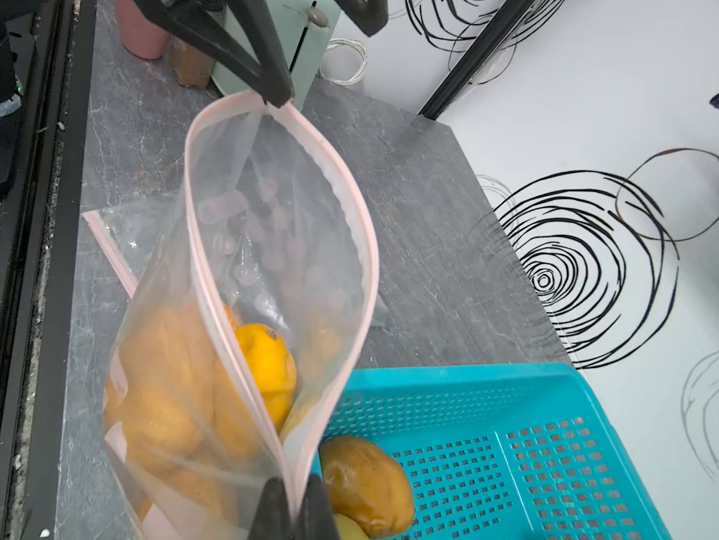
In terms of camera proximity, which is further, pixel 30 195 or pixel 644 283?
pixel 644 283

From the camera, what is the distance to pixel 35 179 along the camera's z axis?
28.1cm

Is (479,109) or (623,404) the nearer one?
(623,404)

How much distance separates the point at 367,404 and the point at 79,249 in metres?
0.271

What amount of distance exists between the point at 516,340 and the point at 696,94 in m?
0.384

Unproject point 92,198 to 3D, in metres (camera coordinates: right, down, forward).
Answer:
(-0.251, -0.064, 0.301)

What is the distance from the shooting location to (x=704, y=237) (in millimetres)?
570

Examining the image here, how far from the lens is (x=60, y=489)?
194 mm

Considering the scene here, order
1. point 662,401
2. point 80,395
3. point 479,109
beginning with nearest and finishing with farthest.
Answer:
point 80,395 → point 662,401 → point 479,109

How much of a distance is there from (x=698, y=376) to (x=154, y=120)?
2.464 ft

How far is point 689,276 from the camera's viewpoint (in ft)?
1.889

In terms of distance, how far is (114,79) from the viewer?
1.258 ft

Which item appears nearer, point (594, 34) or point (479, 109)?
point (594, 34)

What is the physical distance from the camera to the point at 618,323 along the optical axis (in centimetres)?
62.4

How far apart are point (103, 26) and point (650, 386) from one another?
0.866 meters

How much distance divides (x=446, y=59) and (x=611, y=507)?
751 mm

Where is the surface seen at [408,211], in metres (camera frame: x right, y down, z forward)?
(0.071, -0.085, 0.601)

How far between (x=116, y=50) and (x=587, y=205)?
28.69 inches

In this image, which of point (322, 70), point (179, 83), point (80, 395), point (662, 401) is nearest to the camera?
point (80, 395)

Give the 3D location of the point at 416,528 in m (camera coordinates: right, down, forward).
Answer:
(0.049, 0.219, 0.333)

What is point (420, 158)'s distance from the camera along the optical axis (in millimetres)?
715

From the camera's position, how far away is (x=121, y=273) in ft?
0.928

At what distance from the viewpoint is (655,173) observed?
0.615 m
